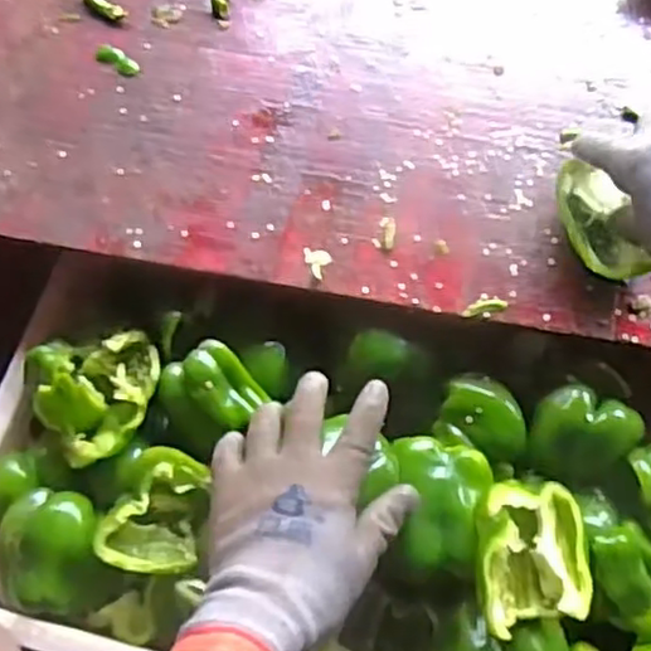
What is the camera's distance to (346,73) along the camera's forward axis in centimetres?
64.0

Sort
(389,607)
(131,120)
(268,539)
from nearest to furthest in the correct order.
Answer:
(268,539) < (389,607) < (131,120)

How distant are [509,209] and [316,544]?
0.269 metres

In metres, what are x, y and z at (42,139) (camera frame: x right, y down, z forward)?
(-0.205, -0.137, 0.620)

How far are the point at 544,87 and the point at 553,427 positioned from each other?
26.4cm

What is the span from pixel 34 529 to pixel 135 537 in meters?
0.066

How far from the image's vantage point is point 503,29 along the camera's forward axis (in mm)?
651

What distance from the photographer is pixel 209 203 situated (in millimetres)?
590

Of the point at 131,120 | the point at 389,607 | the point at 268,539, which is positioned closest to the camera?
the point at 268,539

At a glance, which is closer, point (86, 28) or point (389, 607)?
point (389, 607)

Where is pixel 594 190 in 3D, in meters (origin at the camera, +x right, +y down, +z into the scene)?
(0.182, -0.091, 0.544)

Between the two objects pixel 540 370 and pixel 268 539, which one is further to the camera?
pixel 540 370

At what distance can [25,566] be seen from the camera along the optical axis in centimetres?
55.3

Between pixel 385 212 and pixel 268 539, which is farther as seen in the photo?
pixel 385 212

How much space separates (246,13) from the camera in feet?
2.162

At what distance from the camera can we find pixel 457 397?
1.847ft

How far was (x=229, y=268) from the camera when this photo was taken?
569 millimetres

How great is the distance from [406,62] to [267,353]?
25.8cm

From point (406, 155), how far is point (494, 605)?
31.6cm

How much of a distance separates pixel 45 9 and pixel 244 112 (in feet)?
0.630

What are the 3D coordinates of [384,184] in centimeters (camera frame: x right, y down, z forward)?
(4.4, -10.3, 59.6)

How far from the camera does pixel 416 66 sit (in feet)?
2.111

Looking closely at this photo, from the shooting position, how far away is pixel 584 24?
0.651m
